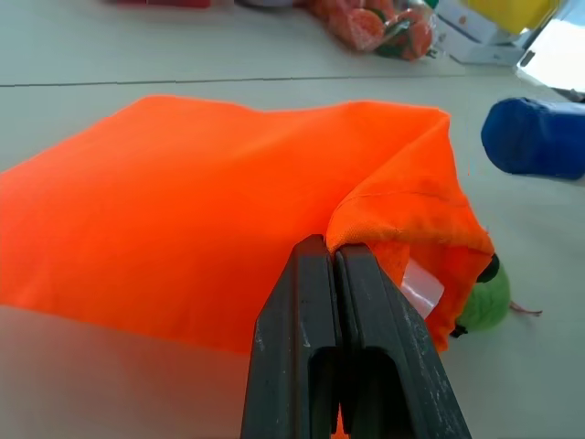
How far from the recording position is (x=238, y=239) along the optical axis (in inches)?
4.10

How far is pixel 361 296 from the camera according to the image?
67 millimetres

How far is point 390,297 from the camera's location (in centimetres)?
6.8

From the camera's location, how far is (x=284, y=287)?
0.073 meters

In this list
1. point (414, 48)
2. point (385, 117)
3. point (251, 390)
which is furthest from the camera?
point (414, 48)

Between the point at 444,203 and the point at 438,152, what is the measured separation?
0.019 meters

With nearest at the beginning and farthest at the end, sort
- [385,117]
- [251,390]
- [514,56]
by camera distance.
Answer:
1. [251,390]
2. [385,117]
3. [514,56]

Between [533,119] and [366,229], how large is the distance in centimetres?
9.8

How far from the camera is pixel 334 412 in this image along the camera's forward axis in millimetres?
62

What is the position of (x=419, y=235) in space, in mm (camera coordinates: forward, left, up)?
(105, -37, -5)

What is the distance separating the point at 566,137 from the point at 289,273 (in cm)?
12.9

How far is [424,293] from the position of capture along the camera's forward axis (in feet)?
0.456

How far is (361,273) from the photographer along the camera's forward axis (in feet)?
0.239

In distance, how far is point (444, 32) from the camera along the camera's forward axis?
1.706 feet

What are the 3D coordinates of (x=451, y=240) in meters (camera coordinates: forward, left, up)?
(0.119, -0.052, -0.007)

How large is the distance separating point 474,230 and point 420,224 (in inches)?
1.35

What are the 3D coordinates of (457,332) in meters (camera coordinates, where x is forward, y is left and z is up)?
(0.169, -0.077, -0.053)

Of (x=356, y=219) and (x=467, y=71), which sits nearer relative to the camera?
(x=356, y=219)

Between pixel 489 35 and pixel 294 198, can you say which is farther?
pixel 489 35

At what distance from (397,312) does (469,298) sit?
0.113 metres

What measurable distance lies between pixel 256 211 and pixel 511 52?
0.645 metres

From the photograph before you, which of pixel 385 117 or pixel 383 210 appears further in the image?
pixel 385 117

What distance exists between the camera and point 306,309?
6.5 cm
